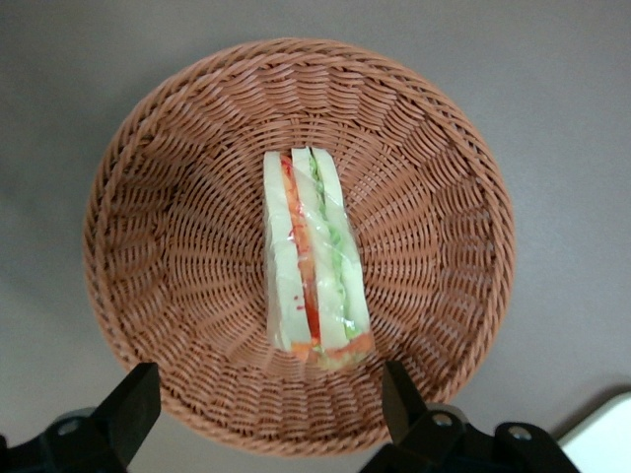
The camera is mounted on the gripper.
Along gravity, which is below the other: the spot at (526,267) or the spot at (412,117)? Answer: The spot at (526,267)
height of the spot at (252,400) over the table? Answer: Roughly 3.3 cm
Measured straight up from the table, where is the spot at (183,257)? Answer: Roughly 1.5 cm
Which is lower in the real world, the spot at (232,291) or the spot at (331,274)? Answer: The spot at (232,291)
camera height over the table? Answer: Roughly 30.1 cm
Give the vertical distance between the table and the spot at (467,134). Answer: Roughly 5.1 cm
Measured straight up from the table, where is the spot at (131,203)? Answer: Roughly 4.0 cm
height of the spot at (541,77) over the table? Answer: Roughly 0.0 cm
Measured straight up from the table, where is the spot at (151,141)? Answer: Roughly 4.8 cm
